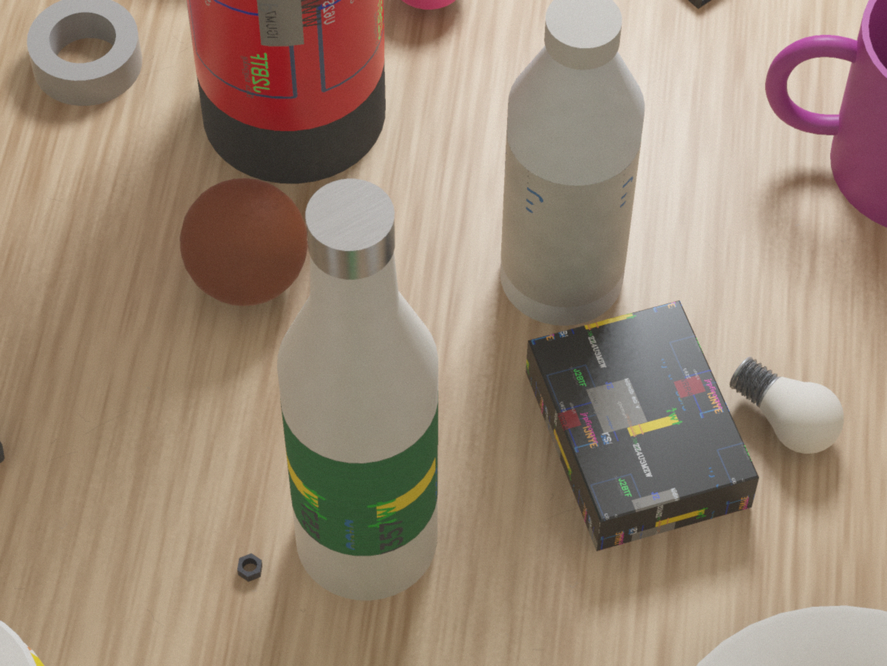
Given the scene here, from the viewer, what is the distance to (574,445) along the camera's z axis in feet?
3.075

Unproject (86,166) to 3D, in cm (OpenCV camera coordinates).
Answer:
(-16.8, -7.8, 105.1)

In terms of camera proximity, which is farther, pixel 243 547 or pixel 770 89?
pixel 770 89

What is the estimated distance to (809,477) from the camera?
37.83 inches

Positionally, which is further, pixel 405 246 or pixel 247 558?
pixel 405 246

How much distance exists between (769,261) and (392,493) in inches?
10.03

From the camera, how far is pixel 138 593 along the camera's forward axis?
36.60 inches

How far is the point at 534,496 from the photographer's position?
3.134 feet

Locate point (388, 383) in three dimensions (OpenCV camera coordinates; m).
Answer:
(-0.020, 0.018, 0.803)

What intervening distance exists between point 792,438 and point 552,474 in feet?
0.339

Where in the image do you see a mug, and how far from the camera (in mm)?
[856,112], 1000 mm

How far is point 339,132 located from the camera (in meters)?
1.024

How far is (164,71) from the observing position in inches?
42.61

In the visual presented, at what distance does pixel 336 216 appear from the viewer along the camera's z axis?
750 millimetres

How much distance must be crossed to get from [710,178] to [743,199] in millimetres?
19

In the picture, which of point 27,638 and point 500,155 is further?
point 500,155

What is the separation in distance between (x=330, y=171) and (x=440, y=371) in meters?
0.119

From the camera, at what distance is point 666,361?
0.960 m
